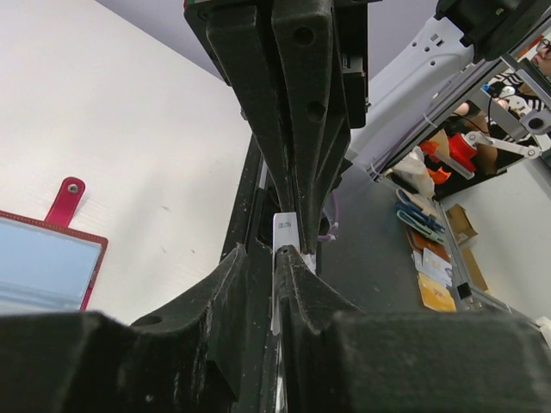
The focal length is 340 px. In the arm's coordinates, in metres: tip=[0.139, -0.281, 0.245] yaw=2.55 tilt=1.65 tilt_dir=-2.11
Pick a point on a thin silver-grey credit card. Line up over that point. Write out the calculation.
Thin silver-grey credit card: at (285, 231)
Where the gripper would land: (129, 395)
Offset right in the image ~ 0.014 m
Offset up in the image ~ 0.024 m
Image right, in the arm's axes = (cos(yaw), sin(yaw)) = (cos(2.55), sin(2.55)) = (-0.830, 0.558)
Image up, in the arm's axes = (-sin(yaw), cos(yaw)) = (-0.558, -0.830)
Move = offset right * image right + offset up * image up = 0.014 * (-0.830, 0.558) + 0.024 * (-0.558, -0.830) = (-0.025, -0.012) m
Target = tip + move = (0.139, -0.281) + (-0.025, -0.012) = (0.114, -0.293) m
Distance to move = sqrt((-0.025)**2 + (-0.012)**2) = 0.028 m
Lined up before the move (within 0.02 m)? 0.028 >= 0.02, so no
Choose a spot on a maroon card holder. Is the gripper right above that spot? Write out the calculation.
Maroon card holder: at (47, 262)
Where the gripper would land: (129, 395)
Offset right in the image ~ -0.105 m
Offset up in the image ~ 0.091 m
Image right, in the arm's axes = (cos(yaw), sin(yaw)) = (cos(2.55), sin(2.55)) = (-0.830, 0.558)
Image up, in the arm's axes = (-sin(yaw), cos(yaw)) = (-0.558, -0.830)
Move = offset right * image right + offset up * image up = -0.105 * (-0.830, 0.558) + 0.091 * (-0.558, -0.830) = (0.036, -0.134) m
Target = tip + move = (0.139, -0.281) + (0.036, -0.134) = (0.175, -0.415) m
Distance to move = sqrt(0.036**2 + (-0.134)**2) = 0.139 m
Lined up (within 0.02 m)? 0.139 >= 0.02, so no
